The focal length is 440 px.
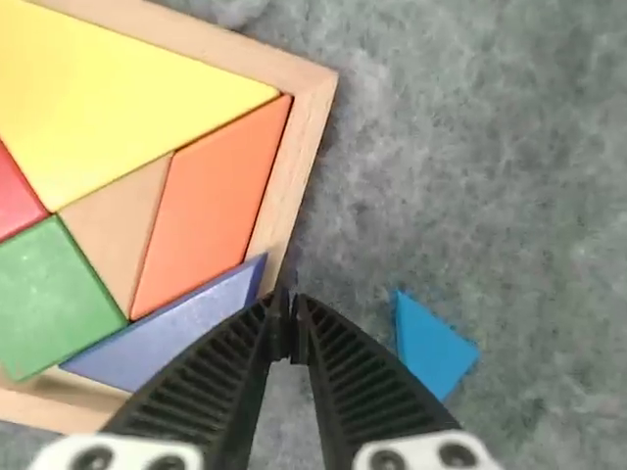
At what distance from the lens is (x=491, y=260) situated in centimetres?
14.0

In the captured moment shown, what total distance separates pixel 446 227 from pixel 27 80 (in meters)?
0.122

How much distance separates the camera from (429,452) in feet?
0.241

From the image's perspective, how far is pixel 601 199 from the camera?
14.0cm

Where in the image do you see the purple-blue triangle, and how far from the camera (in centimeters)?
(167, 329), 12.5 centimeters

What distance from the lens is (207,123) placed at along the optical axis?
11.8 centimetres

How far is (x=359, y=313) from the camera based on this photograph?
0.458 ft

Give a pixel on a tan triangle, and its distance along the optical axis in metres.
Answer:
[113, 230], 0.121 metres

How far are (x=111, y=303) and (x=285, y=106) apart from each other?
0.235 feet

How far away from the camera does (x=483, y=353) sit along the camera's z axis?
146 millimetres

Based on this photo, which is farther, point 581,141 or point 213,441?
point 581,141

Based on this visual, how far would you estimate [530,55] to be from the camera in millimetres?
131

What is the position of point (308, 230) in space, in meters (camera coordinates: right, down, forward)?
(0.000, 0.000, 0.134)

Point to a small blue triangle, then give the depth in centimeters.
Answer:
(430, 344), 13.6 centimeters

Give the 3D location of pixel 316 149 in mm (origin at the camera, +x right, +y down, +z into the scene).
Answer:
(2, -22, 122)

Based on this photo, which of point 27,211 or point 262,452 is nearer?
point 27,211

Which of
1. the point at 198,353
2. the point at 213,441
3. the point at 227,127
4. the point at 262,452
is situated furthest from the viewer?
the point at 262,452

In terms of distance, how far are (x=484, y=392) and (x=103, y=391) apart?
0.395 ft

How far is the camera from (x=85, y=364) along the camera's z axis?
4.94 inches

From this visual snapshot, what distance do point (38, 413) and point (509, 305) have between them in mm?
145
